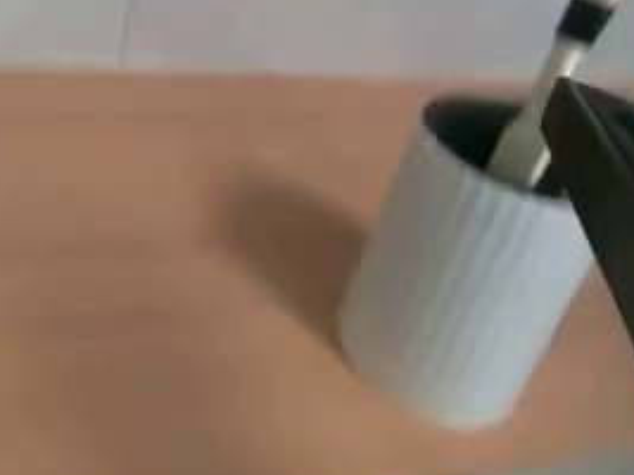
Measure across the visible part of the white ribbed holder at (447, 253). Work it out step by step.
Actual span ≈ 12.4 cm
Endpoints: (379, 222), (567, 307)
Span in pixels = √((567 − 379)² + (307 − 222)²) = 206 px
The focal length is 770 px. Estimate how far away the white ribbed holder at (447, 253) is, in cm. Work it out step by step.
Distance = focal length × actual span / span in pixels = 770 × 12.4 / 206 = 46.3 cm
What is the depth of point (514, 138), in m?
0.478
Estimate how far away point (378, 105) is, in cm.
93.2
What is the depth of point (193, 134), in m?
0.781
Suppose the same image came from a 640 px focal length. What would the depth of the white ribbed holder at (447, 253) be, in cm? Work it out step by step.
Distance = focal length × actual span / span in pixels = 640 × 12.4 / 206 = 38.5 cm
